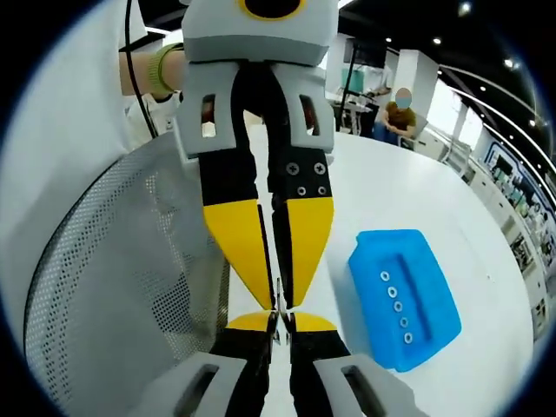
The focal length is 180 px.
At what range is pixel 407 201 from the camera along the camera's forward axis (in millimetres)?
356

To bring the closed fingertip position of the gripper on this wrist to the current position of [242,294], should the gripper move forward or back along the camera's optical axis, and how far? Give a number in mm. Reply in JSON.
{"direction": "forward", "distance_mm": 65}

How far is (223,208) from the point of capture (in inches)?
2.76

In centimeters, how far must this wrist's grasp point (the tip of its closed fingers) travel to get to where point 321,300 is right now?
8.7

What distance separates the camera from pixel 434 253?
25.6 cm

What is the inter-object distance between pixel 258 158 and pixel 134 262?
1.142 ft

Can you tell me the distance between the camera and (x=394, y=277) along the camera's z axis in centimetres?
21.6

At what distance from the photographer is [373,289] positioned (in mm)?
166

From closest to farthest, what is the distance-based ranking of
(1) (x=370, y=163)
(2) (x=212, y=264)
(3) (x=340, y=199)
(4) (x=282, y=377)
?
(4) (x=282, y=377)
(2) (x=212, y=264)
(3) (x=340, y=199)
(1) (x=370, y=163)

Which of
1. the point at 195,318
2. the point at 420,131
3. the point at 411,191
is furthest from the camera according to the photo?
the point at 420,131

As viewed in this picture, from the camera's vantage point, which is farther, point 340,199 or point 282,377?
point 340,199

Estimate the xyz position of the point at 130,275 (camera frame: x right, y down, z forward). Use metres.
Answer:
(-0.137, 0.049, 0.121)

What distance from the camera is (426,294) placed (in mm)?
180

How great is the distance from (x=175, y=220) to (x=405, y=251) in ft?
1.048

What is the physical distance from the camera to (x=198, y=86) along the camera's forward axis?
65mm

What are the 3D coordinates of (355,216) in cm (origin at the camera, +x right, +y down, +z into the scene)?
(13.1, -0.9, 30.0)

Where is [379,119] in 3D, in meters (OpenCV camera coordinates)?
(1.139, -1.185, 1.655)

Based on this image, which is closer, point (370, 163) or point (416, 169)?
point (370, 163)

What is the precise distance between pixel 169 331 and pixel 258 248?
15.8 centimetres

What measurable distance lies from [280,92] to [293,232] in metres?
0.070

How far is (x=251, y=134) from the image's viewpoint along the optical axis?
20.68 inches

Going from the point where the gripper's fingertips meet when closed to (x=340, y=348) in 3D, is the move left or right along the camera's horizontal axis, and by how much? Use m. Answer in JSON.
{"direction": "right", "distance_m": 0.020}

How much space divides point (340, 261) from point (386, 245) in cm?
7.0

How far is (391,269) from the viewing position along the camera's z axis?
0.225 metres

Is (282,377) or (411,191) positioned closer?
(282,377)

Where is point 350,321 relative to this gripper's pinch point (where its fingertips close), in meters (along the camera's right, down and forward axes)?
(0.076, 0.052, 0.052)
